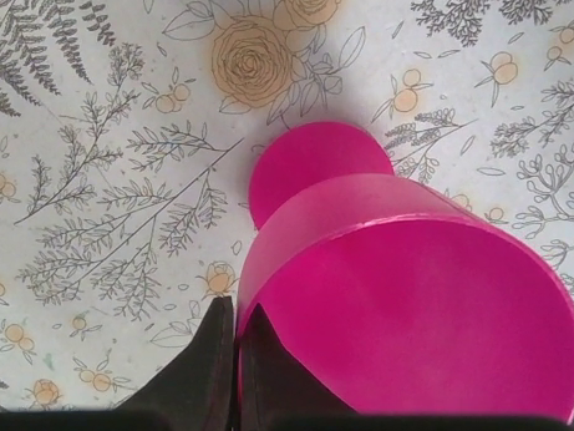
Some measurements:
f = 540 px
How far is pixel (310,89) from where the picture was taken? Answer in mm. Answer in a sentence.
Pixel (310,89) sits 268 mm from the camera.
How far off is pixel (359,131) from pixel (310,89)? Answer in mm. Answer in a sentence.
The distance separating pixel (310,89) and pixel (359,131) is roughly 32 mm.
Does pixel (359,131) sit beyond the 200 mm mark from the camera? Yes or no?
Yes.
